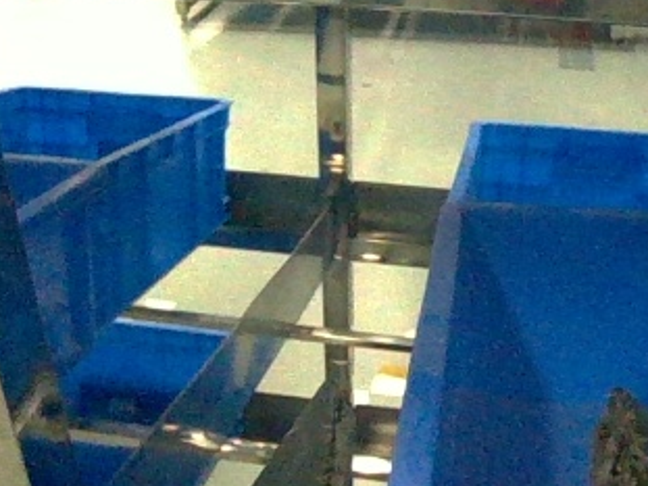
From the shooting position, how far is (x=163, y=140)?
91.5 centimetres

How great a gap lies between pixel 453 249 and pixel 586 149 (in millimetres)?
546

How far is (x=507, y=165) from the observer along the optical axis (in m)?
1.053

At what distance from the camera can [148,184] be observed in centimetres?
89.1

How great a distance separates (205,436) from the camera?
0.695 meters

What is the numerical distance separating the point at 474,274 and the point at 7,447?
0.376 metres

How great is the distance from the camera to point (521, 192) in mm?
1057

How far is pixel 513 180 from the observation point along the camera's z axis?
1.056 meters

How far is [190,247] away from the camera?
1.042 m

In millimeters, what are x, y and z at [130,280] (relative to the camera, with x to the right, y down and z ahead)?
(-198, 38, 870)

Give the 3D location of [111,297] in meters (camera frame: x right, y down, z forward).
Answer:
(-0.204, 0.052, 0.820)

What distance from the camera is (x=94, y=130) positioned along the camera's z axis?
1191 mm

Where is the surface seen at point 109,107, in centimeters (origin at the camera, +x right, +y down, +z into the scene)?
(-29.7, -18.9, 117.5)

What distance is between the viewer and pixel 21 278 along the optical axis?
0.373m

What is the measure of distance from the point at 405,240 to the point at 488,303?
18.87 inches
